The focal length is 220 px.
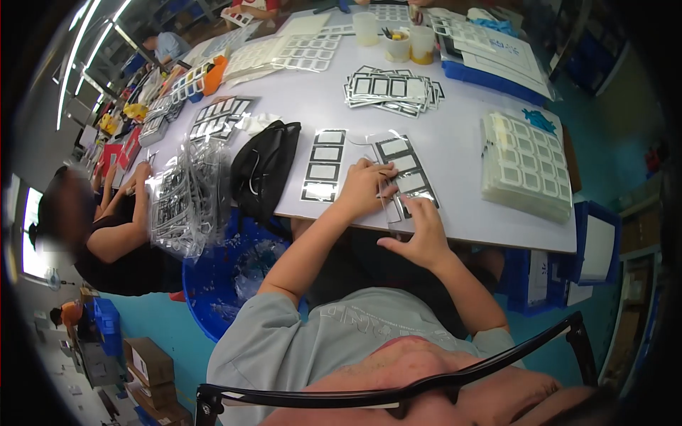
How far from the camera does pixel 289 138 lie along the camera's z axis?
0.54 metres

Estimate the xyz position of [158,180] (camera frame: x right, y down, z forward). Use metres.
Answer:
(-0.631, -0.122, 0.545)

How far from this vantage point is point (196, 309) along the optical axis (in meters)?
0.71

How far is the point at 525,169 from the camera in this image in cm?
38.8

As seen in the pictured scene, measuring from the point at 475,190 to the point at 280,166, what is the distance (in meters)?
0.49

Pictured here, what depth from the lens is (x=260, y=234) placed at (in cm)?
114.7

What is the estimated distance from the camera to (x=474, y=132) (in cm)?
49.8

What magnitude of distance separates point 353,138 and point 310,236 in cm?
28.0

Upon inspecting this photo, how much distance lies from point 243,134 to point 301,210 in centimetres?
34.3

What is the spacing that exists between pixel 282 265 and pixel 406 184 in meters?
0.33

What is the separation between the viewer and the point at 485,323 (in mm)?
357

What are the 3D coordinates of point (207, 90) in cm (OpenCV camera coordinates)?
(-65.5, -61.0, 78.0)

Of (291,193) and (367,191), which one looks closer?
(367,191)

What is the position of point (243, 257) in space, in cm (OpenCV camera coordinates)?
(-53.9, 22.6, 109.7)

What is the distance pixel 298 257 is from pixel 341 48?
797 millimetres

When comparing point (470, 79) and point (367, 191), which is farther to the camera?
point (470, 79)

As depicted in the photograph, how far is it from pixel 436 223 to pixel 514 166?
0.26m

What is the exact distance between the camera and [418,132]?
1.709 ft

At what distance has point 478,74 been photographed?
497mm

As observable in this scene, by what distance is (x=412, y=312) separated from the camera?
393 mm
